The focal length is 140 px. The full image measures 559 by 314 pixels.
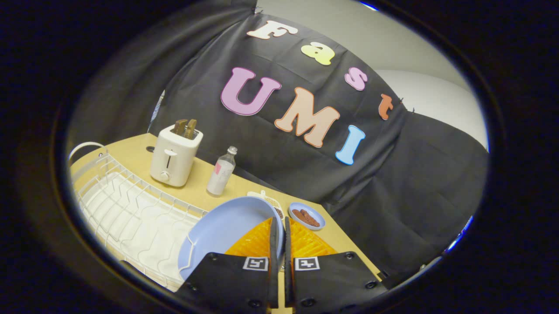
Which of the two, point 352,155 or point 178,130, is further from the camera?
point 352,155

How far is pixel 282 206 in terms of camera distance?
2.056 feet

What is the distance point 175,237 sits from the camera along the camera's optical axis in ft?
0.675

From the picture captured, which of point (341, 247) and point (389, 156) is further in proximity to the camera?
point (389, 156)

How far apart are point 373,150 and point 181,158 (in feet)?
4.120

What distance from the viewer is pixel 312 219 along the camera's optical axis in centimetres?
61.4

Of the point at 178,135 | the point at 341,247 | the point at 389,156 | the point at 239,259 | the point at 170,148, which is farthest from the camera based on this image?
the point at 389,156

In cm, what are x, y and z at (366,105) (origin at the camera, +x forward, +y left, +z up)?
(93.4, -69.3, 53.5)

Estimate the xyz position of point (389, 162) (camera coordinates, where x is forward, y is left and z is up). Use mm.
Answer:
(1050, -996, 3)

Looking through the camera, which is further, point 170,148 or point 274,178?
point 274,178

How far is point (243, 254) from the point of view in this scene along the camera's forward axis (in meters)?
0.074

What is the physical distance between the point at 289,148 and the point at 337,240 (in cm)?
65.8

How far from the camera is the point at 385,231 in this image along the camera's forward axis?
2.463ft

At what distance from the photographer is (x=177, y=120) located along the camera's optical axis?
0.689 m

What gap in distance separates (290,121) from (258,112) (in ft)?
0.668

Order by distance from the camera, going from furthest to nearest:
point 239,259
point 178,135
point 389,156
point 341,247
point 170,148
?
point 389,156 > point 341,247 > point 178,135 > point 170,148 > point 239,259

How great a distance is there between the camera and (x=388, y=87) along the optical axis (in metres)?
0.924

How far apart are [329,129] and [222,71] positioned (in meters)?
0.842

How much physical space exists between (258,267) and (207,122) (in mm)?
878

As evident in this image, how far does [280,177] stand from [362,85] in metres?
1.090

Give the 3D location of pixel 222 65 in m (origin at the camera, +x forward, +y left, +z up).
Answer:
(0.642, 0.380, 0.716)

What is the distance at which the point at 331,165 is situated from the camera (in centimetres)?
97.1

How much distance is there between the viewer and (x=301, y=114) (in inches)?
33.20
